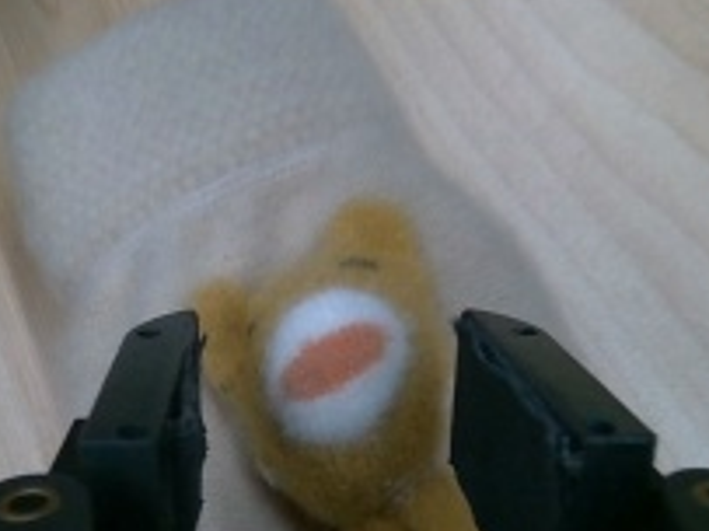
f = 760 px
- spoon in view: No
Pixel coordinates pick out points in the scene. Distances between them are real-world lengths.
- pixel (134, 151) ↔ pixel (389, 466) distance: 7 cm
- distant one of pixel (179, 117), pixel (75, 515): Pixel (179, 117)
